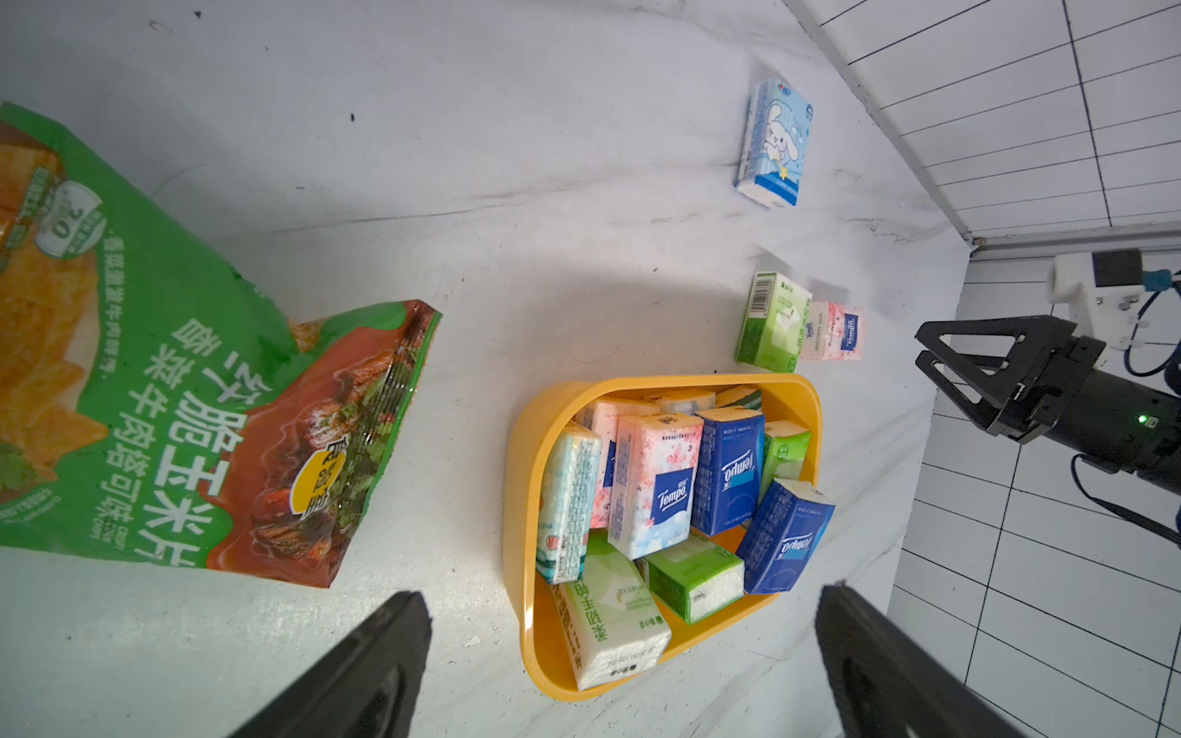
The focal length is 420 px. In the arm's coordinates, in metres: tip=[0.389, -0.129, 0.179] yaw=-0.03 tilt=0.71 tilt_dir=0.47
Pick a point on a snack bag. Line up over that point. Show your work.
Snack bag: pixel (192, 384)
Where the gripper would land: (433, 435)
Gap right in the image ≈ -0.078 m
Gap up in the image ≈ 0.044 m
Image right, in the arm's axes = (cos(yaw), sin(yaw)) = (cos(-0.03), sin(-0.03)) = (1.000, -0.030)
Image up, in the arm's axes = (-sin(yaw), cos(yaw)) = (0.030, 1.000)
Move = gap right × image right + gap up × image up = -0.078 × (1.000, -0.030) + 0.044 × (0.030, 1.000) = (-0.077, 0.046) m
Target = tip + move = (0.389, -0.129) + (-0.077, 0.046) = (0.312, -0.083) m
Length of the move = √((-0.077)² + 0.046²) = 0.090 m
Lined up already (within 0.02 m)? 0.090 ≥ 0.02, so no
